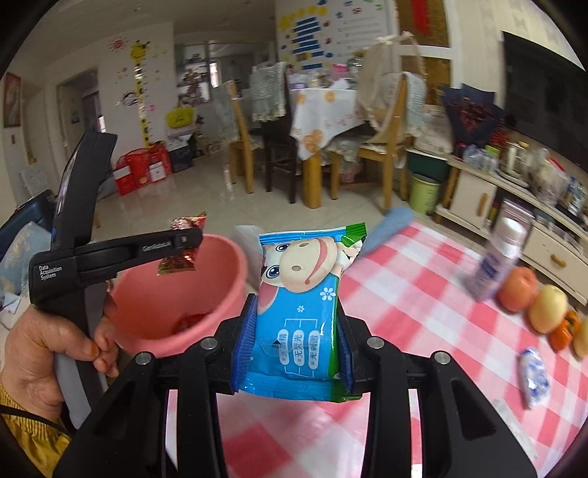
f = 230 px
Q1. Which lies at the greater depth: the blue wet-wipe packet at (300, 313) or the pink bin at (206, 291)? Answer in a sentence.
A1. Of the two, the blue wet-wipe packet at (300, 313) and the pink bin at (206, 291), the farther is the pink bin.

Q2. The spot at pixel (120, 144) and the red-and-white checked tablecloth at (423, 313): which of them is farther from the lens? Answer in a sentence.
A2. In terms of distance to the camera, between the spot at pixel (120, 144) and the red-and-white checked tablecloth at (423, 313) the larger belongs to the spot at pixel (120, 144).

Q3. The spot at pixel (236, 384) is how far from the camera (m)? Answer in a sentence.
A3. The range from the camera to the spot at pixel (236, 384) is 0.066 m.

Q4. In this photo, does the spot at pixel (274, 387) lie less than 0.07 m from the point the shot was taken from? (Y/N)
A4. N

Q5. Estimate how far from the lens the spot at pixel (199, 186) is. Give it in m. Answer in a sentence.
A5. The spot at pixel (199, 186) appears at a camera distance of 2.039 m.

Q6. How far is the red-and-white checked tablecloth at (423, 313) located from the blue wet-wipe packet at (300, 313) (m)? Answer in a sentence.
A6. The blue wet-wipe packet at (300, 313) lies at a distance from the red-and-white checked tablecloth at (423, 313) of about 0.252 m.

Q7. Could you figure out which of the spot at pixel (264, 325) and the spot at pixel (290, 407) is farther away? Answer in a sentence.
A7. Between the spot at pixel (264, 325) and the spot at pixel (290, 407), the more distant from the lens is the spot at pixel (290, 407).

